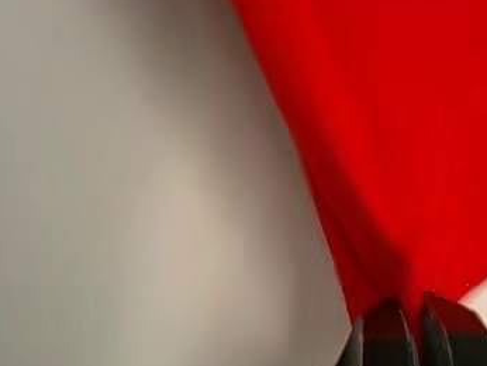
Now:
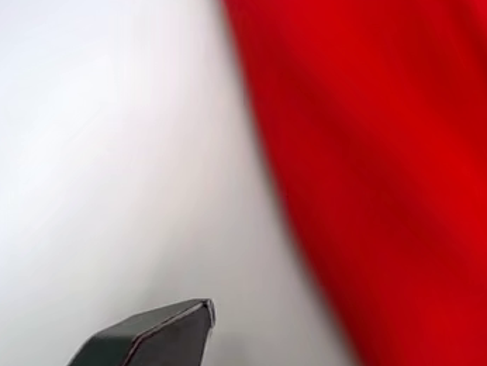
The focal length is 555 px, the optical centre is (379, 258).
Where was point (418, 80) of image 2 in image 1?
out of view
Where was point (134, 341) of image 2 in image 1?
on the gripper
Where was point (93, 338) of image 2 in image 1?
on the gripper
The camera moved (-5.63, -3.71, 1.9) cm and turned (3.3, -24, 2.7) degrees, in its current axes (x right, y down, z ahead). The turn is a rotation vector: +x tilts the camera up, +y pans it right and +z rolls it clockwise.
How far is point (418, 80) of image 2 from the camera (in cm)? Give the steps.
Match in image 1: out of view, so can't triangulate
Depth by eye ≈ 12.2 cm
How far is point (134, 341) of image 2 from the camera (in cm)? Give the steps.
Match in image 1: it moves with the camera, so can't triangulate
Depth by eye ≈ 7.1 cm
